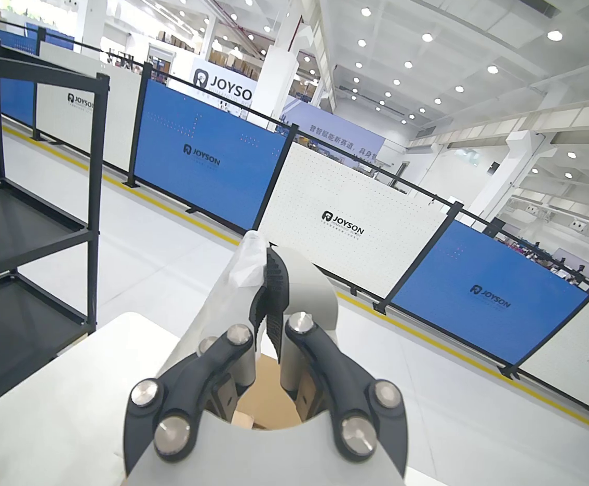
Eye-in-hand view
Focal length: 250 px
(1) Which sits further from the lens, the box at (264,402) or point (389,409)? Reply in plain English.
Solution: The more distant is the box at (264,402).
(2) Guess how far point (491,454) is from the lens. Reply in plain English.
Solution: About 1.51 m from the camera.
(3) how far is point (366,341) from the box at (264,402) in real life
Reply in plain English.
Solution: Looks like 1.75 m.
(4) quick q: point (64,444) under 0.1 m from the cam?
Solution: no
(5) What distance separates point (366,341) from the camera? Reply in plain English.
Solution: Around 1.93 m.
